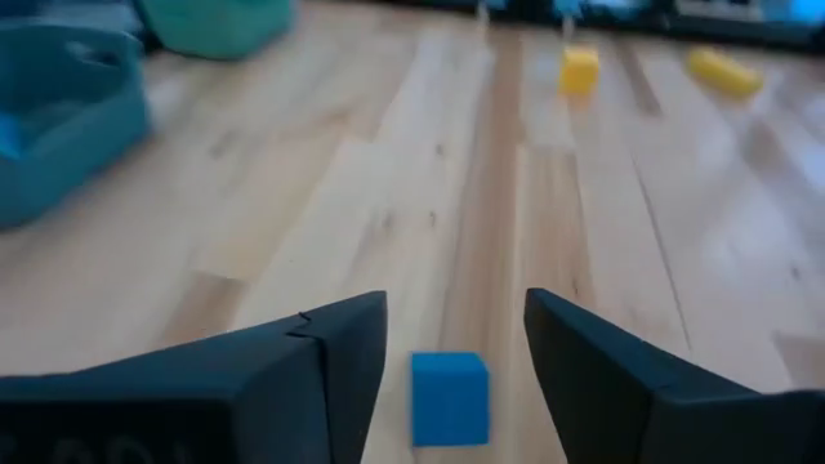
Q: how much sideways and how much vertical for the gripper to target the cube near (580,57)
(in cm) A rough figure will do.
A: right by 14 / up by 8
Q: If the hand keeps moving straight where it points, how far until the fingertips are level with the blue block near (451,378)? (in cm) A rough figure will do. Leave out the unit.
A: 4
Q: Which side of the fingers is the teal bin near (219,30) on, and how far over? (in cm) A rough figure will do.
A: left by 19
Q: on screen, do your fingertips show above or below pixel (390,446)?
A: above
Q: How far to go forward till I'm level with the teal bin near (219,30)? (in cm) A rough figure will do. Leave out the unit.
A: 32
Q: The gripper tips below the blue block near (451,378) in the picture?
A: no
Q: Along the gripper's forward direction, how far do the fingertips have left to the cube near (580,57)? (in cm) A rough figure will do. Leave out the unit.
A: 32
